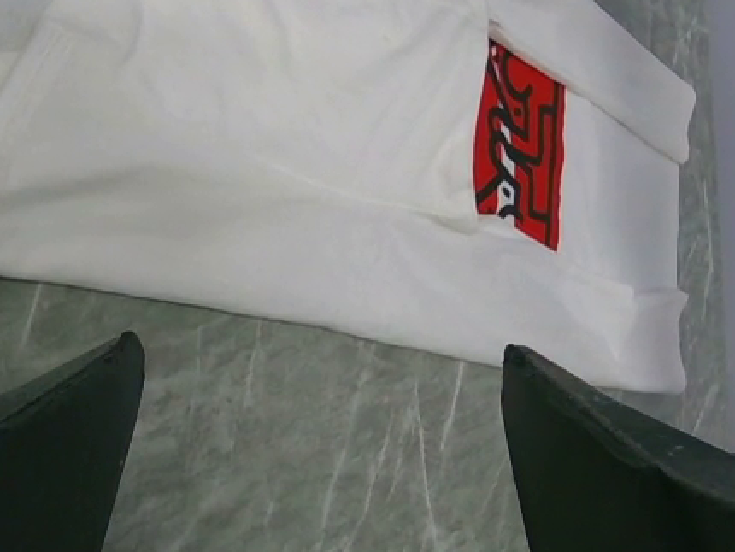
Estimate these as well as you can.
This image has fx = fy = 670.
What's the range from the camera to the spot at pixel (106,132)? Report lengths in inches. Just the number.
10.6
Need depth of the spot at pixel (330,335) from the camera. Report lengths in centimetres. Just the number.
35.3
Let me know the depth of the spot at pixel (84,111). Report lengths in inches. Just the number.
10.4
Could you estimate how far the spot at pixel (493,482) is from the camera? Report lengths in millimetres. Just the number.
446
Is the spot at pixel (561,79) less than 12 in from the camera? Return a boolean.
False
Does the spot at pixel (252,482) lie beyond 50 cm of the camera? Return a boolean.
False
